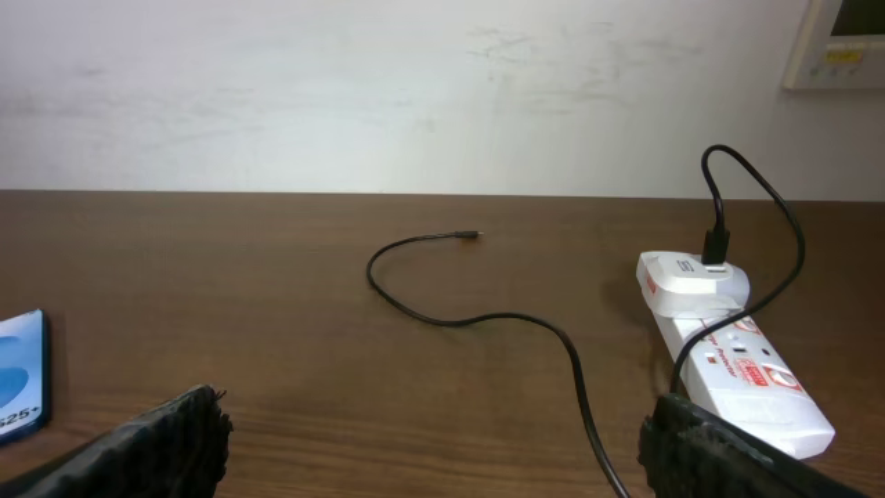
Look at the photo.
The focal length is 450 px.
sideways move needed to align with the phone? Close to 31.0 cm left.
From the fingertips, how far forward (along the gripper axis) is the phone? About 18.8 cm along the axis.
